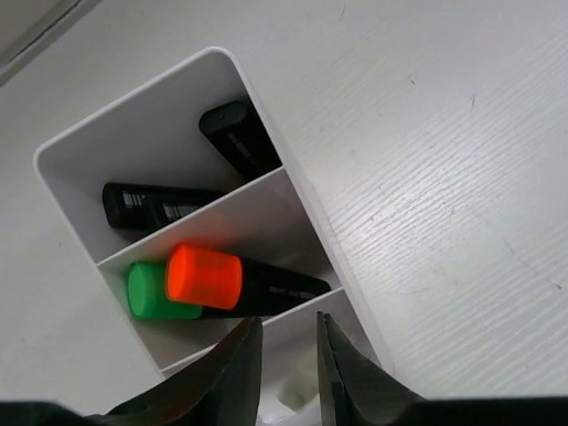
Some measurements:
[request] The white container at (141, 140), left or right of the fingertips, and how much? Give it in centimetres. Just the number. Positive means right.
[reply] -6.7
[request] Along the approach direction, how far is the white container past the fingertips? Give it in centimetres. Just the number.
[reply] 8.7
